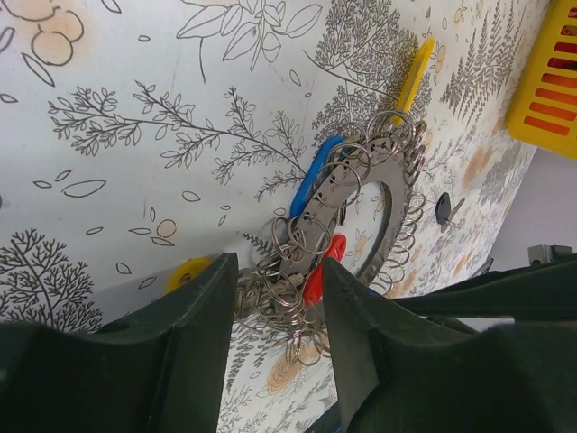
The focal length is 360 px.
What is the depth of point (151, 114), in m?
0.10
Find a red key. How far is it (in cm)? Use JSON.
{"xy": [313, 288], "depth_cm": 20.4}
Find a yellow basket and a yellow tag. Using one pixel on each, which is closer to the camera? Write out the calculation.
Yellow basket: at (542, 116), depth ≈ 36.4 cm
Yellow tag: at (193, 266), depth ≈ 14.1 cm
Depths: 14.1 < 36.4
Closer to the camera: yellow tag
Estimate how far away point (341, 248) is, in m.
0.22
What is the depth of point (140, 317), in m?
0.08
